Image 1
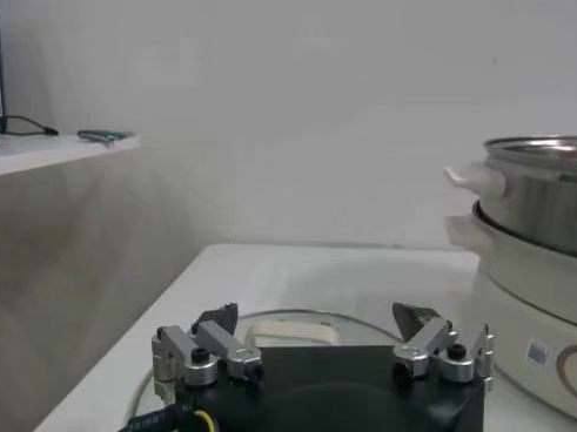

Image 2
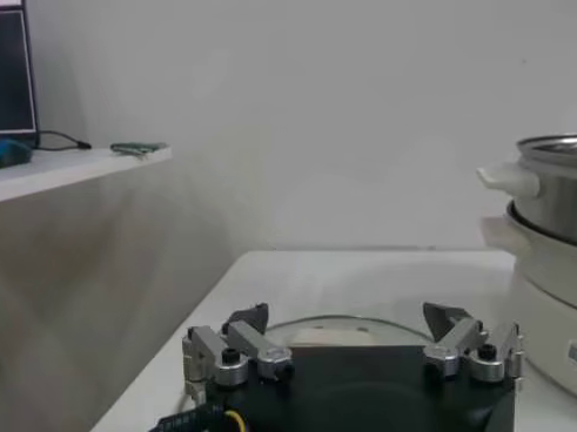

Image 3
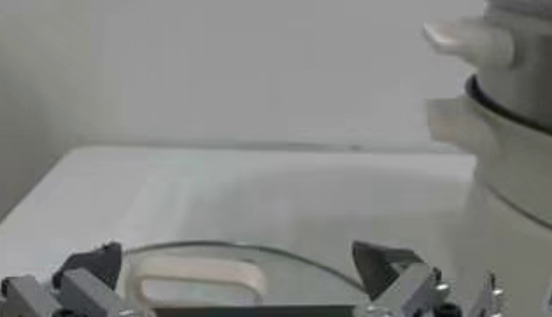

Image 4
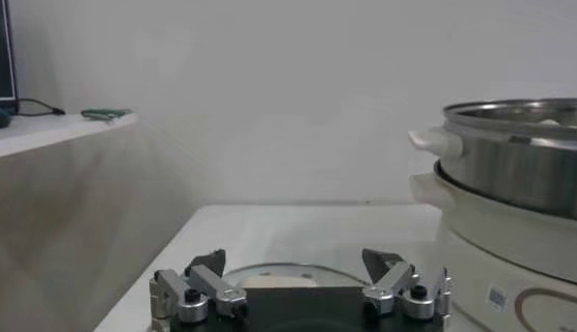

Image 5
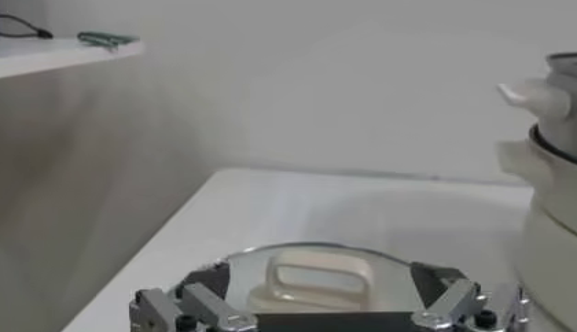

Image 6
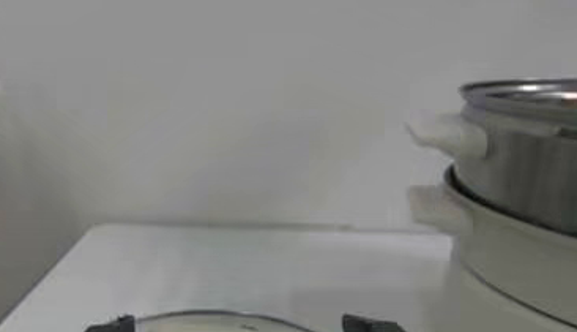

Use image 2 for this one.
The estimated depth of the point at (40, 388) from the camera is 40 inches.
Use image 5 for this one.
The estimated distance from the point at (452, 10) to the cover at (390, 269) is 16 inches.
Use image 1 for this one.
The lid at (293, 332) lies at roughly 13 inches from the camera.
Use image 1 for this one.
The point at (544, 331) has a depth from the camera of 13 inches.
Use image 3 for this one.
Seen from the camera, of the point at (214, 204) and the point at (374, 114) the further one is the point at (374, 114).
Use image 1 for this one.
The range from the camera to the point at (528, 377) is 13 inches.
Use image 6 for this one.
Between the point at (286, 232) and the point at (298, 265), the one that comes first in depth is the point at (298, 265).
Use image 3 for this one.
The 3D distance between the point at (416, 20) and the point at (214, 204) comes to 13 inches.
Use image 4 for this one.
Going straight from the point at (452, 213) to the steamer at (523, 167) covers 4 inches.
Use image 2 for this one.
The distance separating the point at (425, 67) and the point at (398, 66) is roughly 2 inches.
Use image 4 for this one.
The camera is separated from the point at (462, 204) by 14 inches.
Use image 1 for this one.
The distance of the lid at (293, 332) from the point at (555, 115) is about 23 inches.
